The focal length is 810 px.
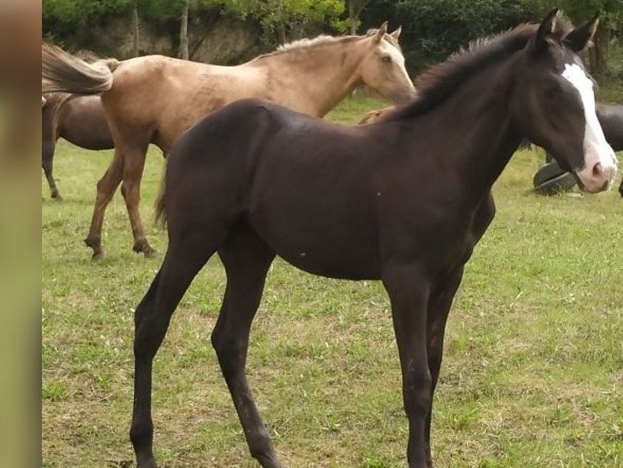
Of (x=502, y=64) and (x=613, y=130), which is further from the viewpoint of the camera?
(x=613, y=130)

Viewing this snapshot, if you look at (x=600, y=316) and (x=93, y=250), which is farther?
(x=93, y=250)

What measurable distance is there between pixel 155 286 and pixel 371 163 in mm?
1214

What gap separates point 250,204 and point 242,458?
4.19 feet

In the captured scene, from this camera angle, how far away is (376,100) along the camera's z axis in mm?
22759

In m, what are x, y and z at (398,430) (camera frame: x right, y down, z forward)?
(0.46, 1.04, 4.25)

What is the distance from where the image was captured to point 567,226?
1022 centimetres

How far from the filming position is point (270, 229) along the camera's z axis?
11.8 ft

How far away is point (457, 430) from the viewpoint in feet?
13.9

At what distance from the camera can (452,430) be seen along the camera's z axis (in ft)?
13.9

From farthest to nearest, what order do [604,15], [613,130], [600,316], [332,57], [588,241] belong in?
[604,15], [613,130], [588,241], [332,57], [600,316]

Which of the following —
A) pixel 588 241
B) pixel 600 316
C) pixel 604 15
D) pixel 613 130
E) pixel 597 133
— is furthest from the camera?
pixel 604 15

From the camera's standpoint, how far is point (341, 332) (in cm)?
592

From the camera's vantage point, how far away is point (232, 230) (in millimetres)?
3828

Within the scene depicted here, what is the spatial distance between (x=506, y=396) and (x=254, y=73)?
409 cm

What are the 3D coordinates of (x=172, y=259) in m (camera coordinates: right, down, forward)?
(-0.63, 0.12, 3.74)

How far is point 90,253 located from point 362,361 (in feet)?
13.4

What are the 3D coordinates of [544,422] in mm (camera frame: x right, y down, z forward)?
(1256, 1017, 4302)

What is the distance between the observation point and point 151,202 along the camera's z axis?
11.4 m

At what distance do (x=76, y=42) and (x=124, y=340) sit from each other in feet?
83.8

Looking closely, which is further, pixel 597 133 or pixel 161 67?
pixel 161 67

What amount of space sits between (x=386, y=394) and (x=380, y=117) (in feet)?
6.02

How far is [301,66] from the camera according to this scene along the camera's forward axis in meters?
7.54
